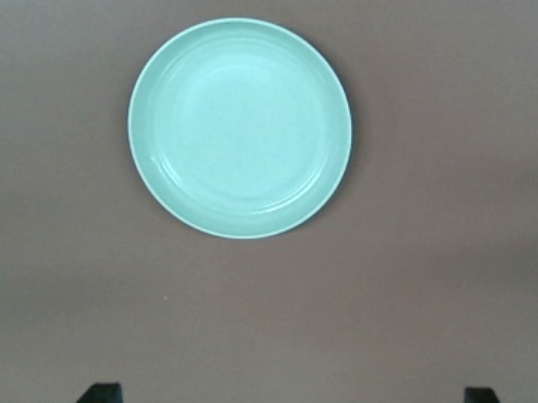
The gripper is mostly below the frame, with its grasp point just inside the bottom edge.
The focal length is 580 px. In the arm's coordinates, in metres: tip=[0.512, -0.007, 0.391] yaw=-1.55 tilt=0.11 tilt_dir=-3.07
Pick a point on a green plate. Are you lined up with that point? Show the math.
Green plate: pixel (238, 127)
Going straight down, the gripper lands at: (318, 160)
Offset right in the image ≈ -0.073 m
Offset up in the image ≈ 0.032 m
Image right, in the arm's axes = (cos(yaw), sin(yaw)) = (cos(-1.55), sin(-1.55)) = (0.021, -1.000)
Image up, in the arm's axes = (-sin(yaw), cos(yaw)) = (1.000, 0.021)
Move = offset right × image right + offset up × image up = -0.073 × (0.021, -1.000) + 0.032 × (1.000, 0.021) = (0.030, 0.074) m
New position = tip + move = (0.512, -0.007) + (0.030, 0.074) = (0.542, 0.067) m
Distance to move = √(0.030² + 0.074²) = 0.080 m
Lined up (within 0.02 m)? 0.080 ≥ 0.02, so no
